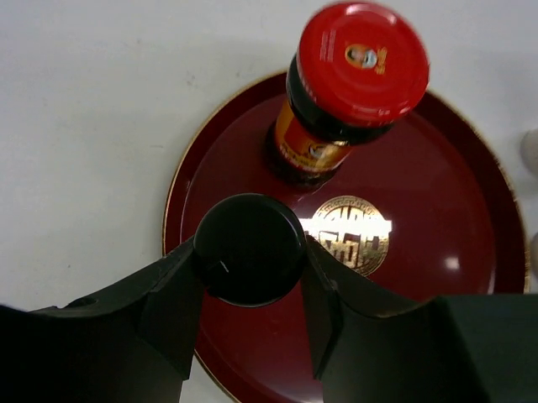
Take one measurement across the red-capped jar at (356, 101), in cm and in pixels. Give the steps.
Physical size ≈ 6.1 cm
Edge pixels: (287, 75), (399, 118)
Size in the image = √((399 − 287)² + (118 − 75)²) = 120 px
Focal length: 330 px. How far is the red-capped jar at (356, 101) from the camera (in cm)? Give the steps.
Distance from the camera = focal length × physical size ÷ size in the image = 330 × 6.1 ÷ 120 = 16.8 cm
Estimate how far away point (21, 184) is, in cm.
25.2
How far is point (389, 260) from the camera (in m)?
0.279
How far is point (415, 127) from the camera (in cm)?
30.8
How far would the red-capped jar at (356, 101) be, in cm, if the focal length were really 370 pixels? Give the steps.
Distance from the camera = focal length × physical size ÷ size in the image = 370 × 6.1 ÷ 120 = 18.8 cm
